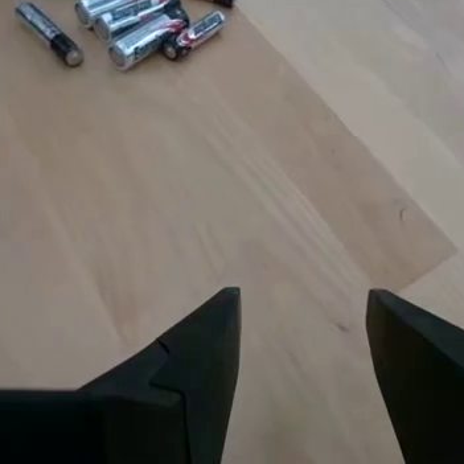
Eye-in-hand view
Measured sideways from the fingers, the position of the shiny metallic battery at (180, 42) is 5.6 centimeters to the left.
Relative to where the jaws point in the wrist view, the shiny metallic battery at (180, 42) is 6.7 centimeters up.
The distance separating the small battery at (134, 46) from the fingertips is 16.3 centimeters.
Depth-wise, along the approach, the shiny metallic battery at (180, 42) lies in front of the fingers by 14.3 centimeters.
